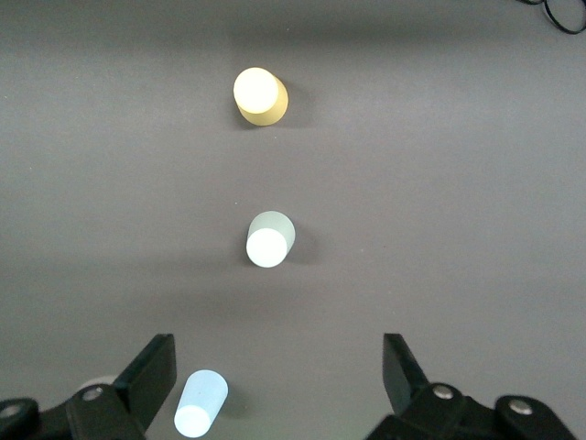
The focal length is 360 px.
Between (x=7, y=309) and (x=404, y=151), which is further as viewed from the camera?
(x=7, y=309)

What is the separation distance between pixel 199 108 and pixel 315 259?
0.980ft

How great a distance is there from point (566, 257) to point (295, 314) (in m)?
0.453

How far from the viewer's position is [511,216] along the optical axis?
560mm

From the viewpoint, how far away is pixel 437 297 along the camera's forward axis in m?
0.588

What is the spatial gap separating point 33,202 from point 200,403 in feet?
1.382

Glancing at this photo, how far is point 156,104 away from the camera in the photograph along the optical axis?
0.540m

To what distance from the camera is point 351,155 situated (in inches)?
21.57

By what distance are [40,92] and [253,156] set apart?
0.341m

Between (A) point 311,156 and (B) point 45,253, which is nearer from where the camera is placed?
(A) point 311,156

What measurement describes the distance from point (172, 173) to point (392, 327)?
442 mm

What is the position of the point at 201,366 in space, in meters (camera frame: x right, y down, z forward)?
(-0.165, 0.255, 0.622)

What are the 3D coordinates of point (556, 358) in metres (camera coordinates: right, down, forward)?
(0.450, 0.237, 0.605)

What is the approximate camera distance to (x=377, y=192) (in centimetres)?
55.8

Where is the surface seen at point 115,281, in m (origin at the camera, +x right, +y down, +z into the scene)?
(-0.304, 0.102, 0.596)

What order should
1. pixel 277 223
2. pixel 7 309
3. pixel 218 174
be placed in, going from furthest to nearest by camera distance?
pixel 7 309 → pixel 218 174 → pixel 277 223

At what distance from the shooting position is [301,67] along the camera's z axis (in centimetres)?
52.6

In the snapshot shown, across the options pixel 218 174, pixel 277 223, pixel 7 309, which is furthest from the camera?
pixel 7 309

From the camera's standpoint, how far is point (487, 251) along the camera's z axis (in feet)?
1.876

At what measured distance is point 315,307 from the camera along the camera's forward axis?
0.596 meters

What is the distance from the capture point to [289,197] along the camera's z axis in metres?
0.562

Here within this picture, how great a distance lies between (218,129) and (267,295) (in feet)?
0.916
